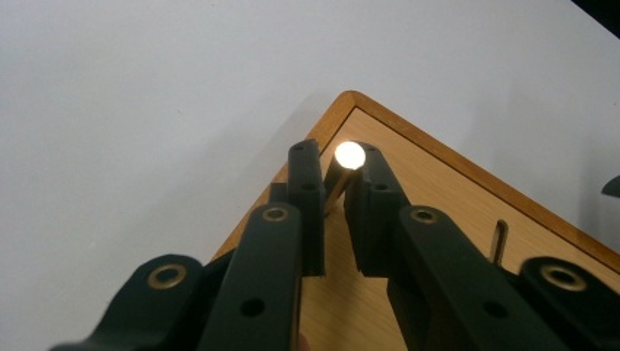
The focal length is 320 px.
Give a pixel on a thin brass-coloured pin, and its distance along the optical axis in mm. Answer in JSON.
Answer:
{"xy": [348, 155], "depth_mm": 90}

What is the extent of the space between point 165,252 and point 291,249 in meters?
0.069

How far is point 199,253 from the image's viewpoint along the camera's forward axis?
0.373 ft

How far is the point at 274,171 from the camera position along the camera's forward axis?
0.450 feet

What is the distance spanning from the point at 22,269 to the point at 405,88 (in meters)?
0.187

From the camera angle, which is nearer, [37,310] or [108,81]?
[37,310]

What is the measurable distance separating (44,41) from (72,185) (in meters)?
0.064

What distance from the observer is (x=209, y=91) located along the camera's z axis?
142mm

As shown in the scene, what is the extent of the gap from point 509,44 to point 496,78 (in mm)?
52

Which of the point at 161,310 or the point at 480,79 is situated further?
the point at 480,79

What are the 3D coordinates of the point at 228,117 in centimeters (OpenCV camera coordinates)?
(-3.6, -2.6, 14.0)

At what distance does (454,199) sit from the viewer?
0.122 m

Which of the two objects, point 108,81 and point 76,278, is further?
point 108,81

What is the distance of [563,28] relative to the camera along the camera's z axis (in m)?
0.304

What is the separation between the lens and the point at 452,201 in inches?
4.78

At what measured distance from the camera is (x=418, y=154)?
5.02 inches

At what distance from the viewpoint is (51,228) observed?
10.2 cm

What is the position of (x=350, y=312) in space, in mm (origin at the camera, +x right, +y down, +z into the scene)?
(12, 40, 92)
